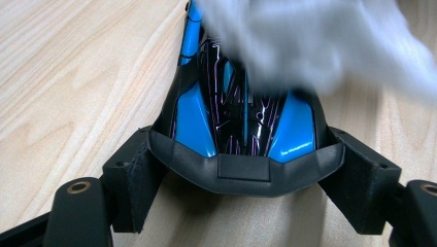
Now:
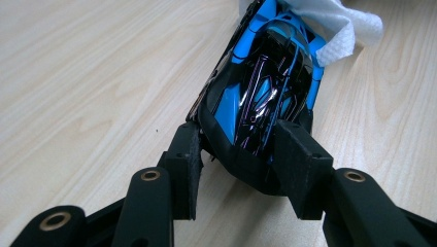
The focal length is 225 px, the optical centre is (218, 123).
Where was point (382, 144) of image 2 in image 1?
[423, 114]
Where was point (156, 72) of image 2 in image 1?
[125, 50]
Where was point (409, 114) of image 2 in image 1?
out of view
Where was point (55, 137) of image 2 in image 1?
out of view
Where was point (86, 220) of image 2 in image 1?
on the gripper
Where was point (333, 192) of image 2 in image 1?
on the gripper
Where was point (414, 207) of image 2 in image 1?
out of view
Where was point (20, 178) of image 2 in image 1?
out of view
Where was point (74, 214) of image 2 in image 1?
on the gripper
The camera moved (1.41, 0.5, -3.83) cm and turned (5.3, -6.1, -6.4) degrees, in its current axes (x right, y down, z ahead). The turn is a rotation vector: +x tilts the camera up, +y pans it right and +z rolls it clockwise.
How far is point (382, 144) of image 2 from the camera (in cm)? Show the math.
Same point in image 1: (423, 114)
Lens distortion: small
Without the rotation = (423, 114) rotated by (-5.3, 6.1, 6.4) degrees = (472, 162)
Disparity in x = 472 - 382 = 90 px
Pixels from centre = 472 - 218 = 254 px
Depth = (focal length × move right - pixels from centre × move ahead) / disparity = (225 × 1.41 - 254 × (-3.83)) / 90 = (317.25 - (-972.82)) / 90 = 1290.07 / 90 = 14.3 cm
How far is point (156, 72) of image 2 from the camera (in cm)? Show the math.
Same point in image 1: (125, 50)
Lens distortion: small
Without the rotation = (125, 50) rotated by (-5.3, 6.1, 6.4) degrees = (161, 67)
Disparity in x = 161 - 156 = 5 px, too small to triangulate
Estimated depth ≈ 18.9 cm
